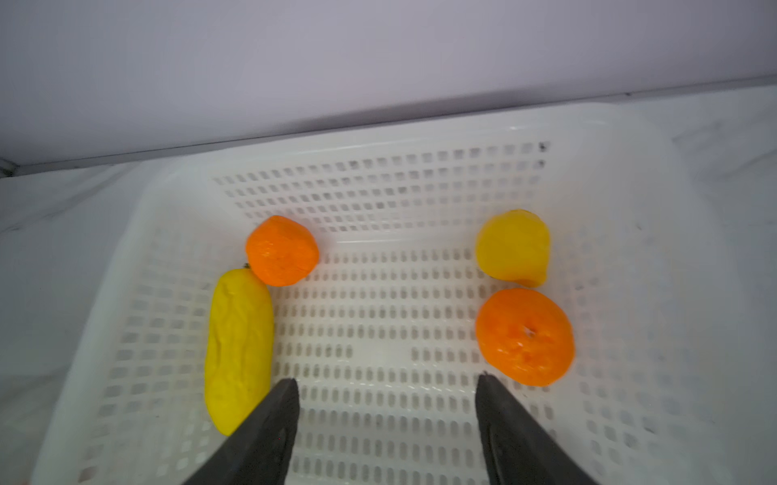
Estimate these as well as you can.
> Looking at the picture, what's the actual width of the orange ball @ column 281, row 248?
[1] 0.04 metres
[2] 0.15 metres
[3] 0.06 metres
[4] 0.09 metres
[3]
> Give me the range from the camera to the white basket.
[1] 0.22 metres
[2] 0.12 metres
[1]
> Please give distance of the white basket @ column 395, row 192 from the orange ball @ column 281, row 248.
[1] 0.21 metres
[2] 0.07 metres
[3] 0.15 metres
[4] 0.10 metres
[4]
